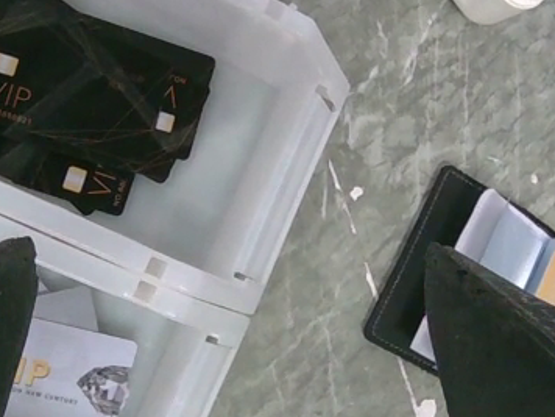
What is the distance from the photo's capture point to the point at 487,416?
0.111 meters

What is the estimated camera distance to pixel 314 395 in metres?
0.356

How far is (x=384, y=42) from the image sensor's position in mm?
366

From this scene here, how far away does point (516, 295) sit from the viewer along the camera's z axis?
11.1 centimetres

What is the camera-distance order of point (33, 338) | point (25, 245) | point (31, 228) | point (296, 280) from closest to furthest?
point (25, 245) < point (31, 228) < point (33, 338) < point (296, 280)

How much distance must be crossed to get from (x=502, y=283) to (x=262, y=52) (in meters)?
0.208

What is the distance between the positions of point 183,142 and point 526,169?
20.0cm

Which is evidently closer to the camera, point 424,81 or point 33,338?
point 33,338

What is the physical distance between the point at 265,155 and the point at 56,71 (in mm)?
105

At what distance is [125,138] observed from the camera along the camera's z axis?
0.317m

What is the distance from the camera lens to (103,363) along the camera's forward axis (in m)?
0.313

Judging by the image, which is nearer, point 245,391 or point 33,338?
point 33,338

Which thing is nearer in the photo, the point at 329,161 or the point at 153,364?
the point at 153,364

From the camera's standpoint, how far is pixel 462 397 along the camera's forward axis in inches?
4.87

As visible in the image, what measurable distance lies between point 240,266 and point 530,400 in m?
0.210

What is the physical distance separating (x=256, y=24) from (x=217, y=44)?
0.046 m

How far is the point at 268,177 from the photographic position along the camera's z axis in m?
0.304

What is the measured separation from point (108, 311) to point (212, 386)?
63mm

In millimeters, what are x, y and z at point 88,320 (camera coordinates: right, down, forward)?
(-88, 52, 311)

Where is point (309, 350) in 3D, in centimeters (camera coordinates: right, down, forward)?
(1.6, 7.3, 35.5)

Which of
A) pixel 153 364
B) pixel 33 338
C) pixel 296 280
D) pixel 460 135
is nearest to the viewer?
pixel 33 338

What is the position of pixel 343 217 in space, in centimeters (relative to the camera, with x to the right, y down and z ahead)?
(3.5, 0.5, 36.0)

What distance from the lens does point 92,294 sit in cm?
31.9
